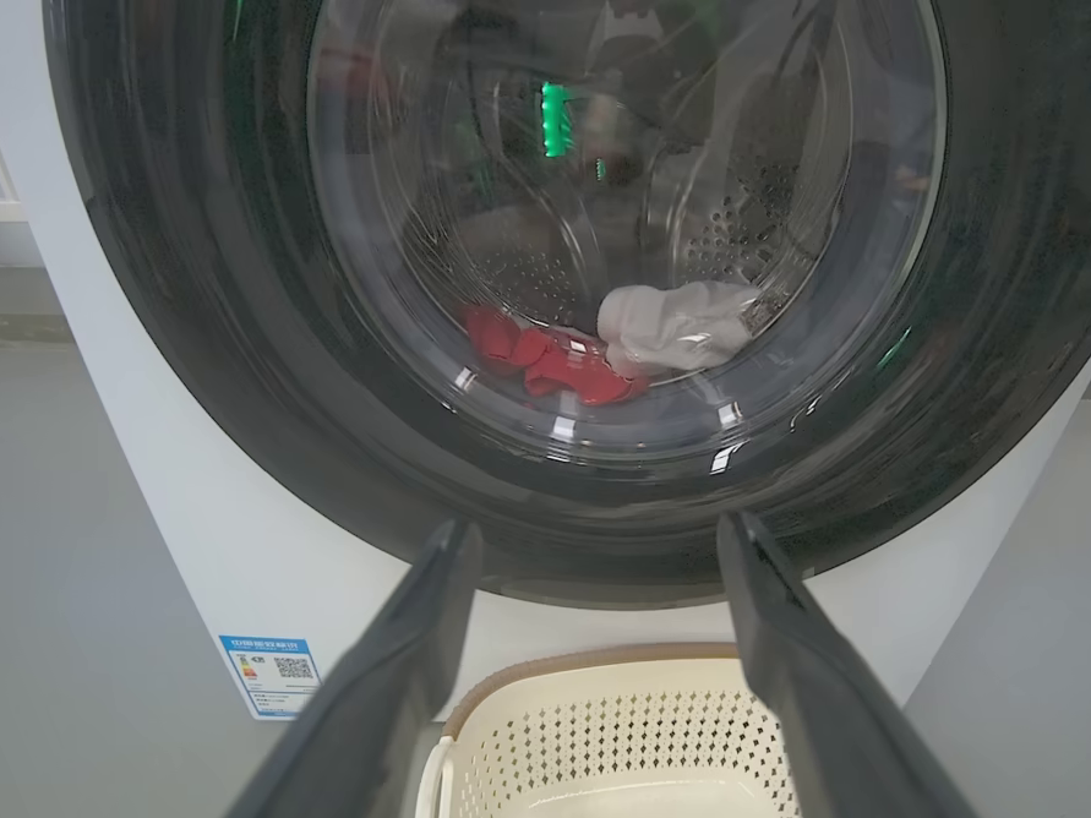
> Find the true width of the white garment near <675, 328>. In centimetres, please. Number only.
5.6
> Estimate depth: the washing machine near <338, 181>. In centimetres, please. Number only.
28.0
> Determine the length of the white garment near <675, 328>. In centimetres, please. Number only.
9.8
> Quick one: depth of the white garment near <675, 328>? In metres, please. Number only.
0.407
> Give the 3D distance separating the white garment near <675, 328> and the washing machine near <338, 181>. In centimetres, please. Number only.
22.0
